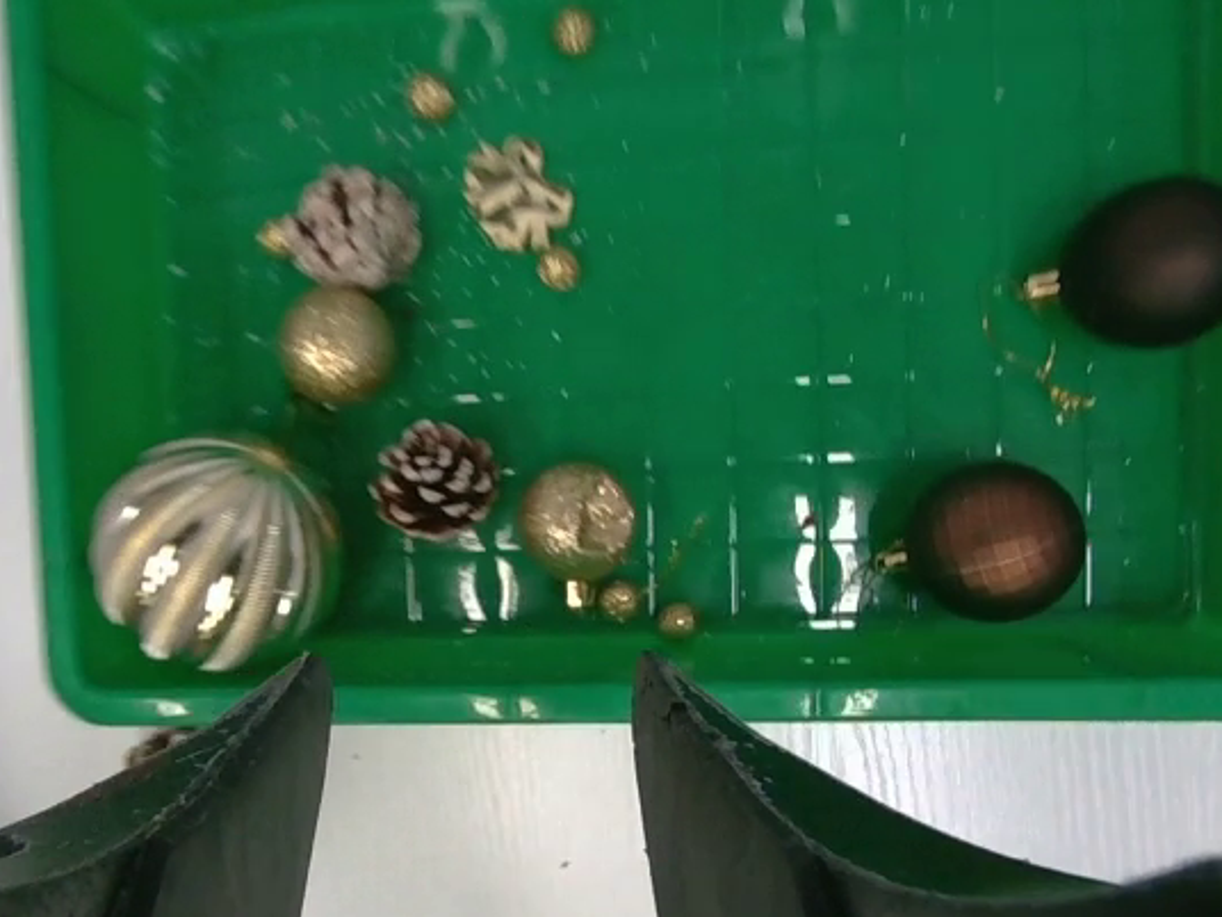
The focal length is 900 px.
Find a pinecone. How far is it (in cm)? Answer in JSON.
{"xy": [436, 491], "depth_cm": 27.3}
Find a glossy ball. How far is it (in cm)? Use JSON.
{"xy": [1150, 256], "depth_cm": 23.9}
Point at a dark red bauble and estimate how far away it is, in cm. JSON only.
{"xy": [997, 534], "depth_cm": 24.7}
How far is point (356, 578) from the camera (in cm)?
31.4
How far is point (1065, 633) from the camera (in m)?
0.273
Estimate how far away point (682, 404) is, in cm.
29.6
